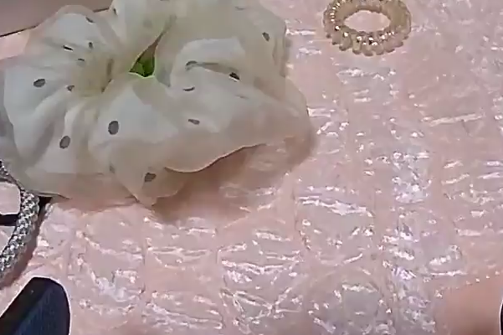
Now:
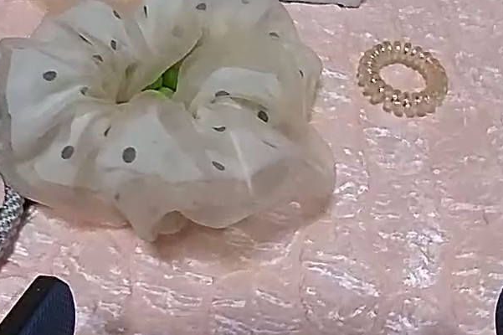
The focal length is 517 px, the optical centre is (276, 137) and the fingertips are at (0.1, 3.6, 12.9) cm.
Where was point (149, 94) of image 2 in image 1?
[125, 75]
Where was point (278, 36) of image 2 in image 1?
[243, 9]
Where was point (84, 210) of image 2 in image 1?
[93, 195]
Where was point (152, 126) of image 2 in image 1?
[130, 99]
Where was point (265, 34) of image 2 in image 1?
[230, 9]
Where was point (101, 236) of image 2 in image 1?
[111, 214]
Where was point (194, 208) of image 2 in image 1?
[175, 158]
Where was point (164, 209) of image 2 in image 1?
[154, 170]
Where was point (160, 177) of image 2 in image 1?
[142, 141]
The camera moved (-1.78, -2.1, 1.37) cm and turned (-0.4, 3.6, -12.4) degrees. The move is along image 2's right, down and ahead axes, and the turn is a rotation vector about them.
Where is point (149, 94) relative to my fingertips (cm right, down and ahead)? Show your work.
Match in image 1: (125, 75)
Lens distortion: small
Corrected for the turn = (125, 75) rotated by (0.4, -3.6, 12.4) degrees = (107, 35)
Disparity in y = 35 - 94 = -59 px
Pixels from centre = 35 - 137 = -102 px
Depth = (focal length * move down - pixels from centre * move ahead) / disparity = (517 * (-2.1) - (-102) * 1.37) / (-59) = (-1085.7 - (-139.74)) / (-59) = -945.96 / (-59) = 16.0 cm
Right of the camera ≈ -4.1 cm
Down from the camera ≈ -1.4 cm
From the fingertips = (right, down, depth) - fingertips = (-4.1, -1.4, 16.0) - (0.1, 3.6, 12.9) = (-4.2, -5.0, 3.1) cm
Between the fingers? no
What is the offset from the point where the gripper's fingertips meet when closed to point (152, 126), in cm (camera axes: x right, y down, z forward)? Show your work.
Match in image 1: (130, 99)
Lens distortion: small
Corrected for the turn = (130, 99) rotated by (0.4, -3.6, 12.4) degrees = (107, 60)
Disparity in y = 60 - 126 = -66 px
Pixels from centre = 60 - 137 = -77 px
Depth = (focal length * move down - pixels from centre * move ahead) / disparity = (517 * (-2.1) - (-77) * 1.37) / (-66) = (-1085.7 - (-105.49)) / (-66) = -980.21 / (-66) = 14.9 cm
Right of the camera ≈ -3.7 cm
Down from the camera ≈ -0.4 cm
From the fingertips = (right, down, depth) - fingertips = (-3.7, -0.4, 14.9) - (0.1, 3.6, 12.9) = (-3.8, -4.0, 2.0) cm
Between the fingers? no
